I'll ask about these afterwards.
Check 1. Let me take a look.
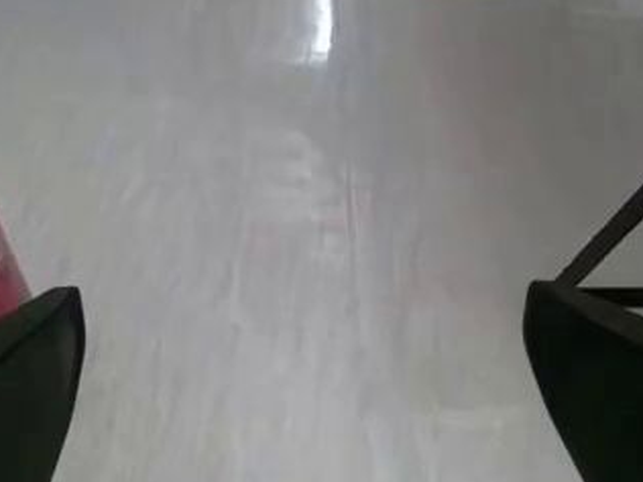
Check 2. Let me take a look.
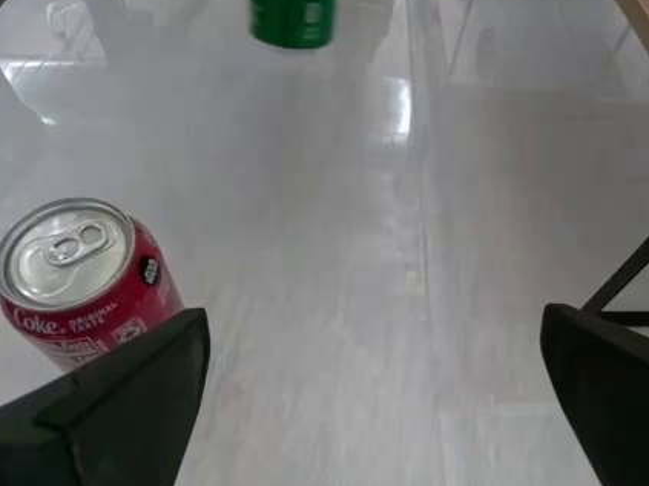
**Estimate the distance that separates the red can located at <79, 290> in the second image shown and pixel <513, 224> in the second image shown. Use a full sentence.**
In the real scene, the red can located at <79, 290> in the second image shown and pixel <513, 224> in the second image shown are separated by 30.0 cm, point to point.

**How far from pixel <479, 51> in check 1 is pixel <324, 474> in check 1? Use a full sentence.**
Pixel <324, 474> in check 1 and pixel <479, 51> in check 1 sit about 29.3 cm from each other.

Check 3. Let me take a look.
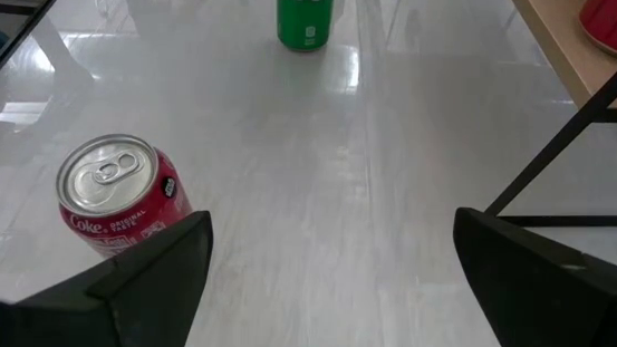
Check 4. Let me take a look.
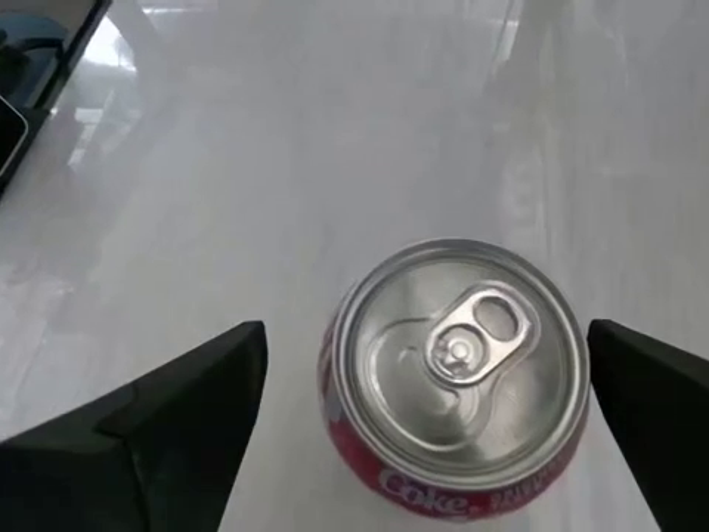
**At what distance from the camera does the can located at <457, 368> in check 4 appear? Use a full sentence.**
The camera sees the can located at <457, 368> in check 4 at a depth of 9.7 cm.

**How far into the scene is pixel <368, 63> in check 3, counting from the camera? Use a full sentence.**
Pixel <368, 63> in check 3 has a depth from the camera of 45.1 cm.

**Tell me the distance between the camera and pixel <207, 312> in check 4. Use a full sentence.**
The distance between the lens and pixel <207, 312> in check 4 is 25.0 cm.

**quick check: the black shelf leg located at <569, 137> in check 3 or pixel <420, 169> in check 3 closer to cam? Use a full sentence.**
In the comparison between the black shelf leg located at <569, 137> in check 3 and pixel <420, 169> in check 3, the closer to the camera is the black shelf leg located at <569, 137> in check 3.

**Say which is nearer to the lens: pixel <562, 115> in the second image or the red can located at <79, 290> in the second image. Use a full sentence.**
Checking pixel <562, 115> in the second image against the red can located at <79, 290> in the second image, the one with less depth is the red can located at <79, 290> in the second image.

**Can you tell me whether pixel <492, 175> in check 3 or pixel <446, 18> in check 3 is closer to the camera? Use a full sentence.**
In the comparison between pixel <492, 175> in check 3 and pixel <446, 18> in check 3, the closer to the camera is pixel <492, 175> in check 3.

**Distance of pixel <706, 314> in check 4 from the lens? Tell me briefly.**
Pixel <706, 314> in check 4 is at a depth of 22.1 cm.

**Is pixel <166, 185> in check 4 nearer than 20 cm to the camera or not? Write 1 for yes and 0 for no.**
0

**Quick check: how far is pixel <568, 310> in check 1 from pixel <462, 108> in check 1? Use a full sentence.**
The 3D distance between pixel <568, 310> in check 1 and pixel <462, 108> in check 1 comes to 33.2 cm.

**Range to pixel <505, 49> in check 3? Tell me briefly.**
The depth at pixel <505, 49> in check 3 is 48.1 cm.

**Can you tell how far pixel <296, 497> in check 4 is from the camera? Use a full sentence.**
The distance from the camera to pixel <296, 497> in check 4 is 20.8 cm.

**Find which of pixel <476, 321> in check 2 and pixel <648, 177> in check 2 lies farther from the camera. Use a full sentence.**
Of pixel <476, 321> in check 2 and pixel <648, 177> in check 2, the more distant from the viewpoint is pixel <648, 177> in check 2.

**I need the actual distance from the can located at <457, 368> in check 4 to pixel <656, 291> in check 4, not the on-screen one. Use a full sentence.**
The can located at <457, 368> in check 4 and pixel <656, 291> in check 4 are 18.5 cm apart.

